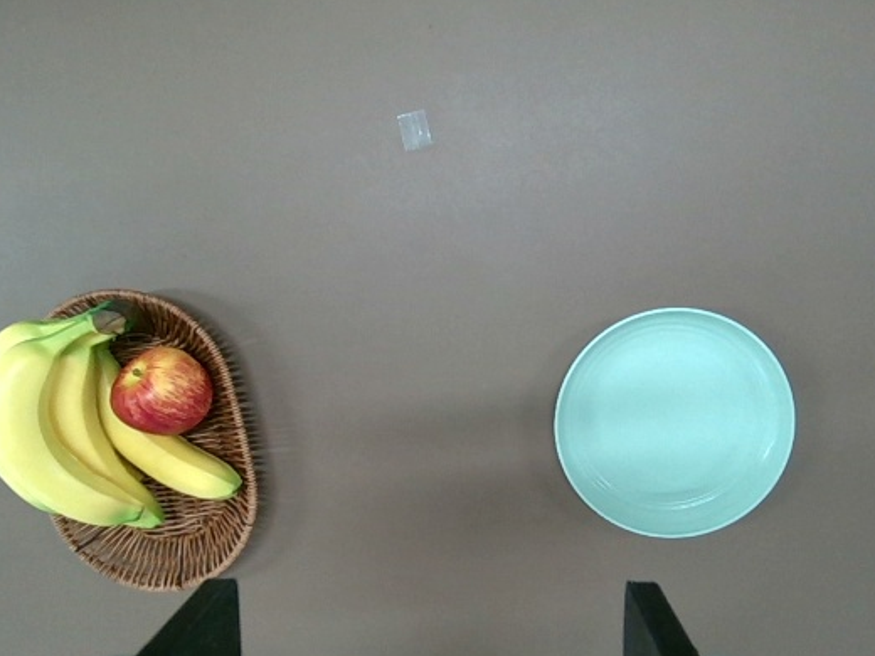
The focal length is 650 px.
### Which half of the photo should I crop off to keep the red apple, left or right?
Right.

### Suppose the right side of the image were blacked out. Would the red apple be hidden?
No.

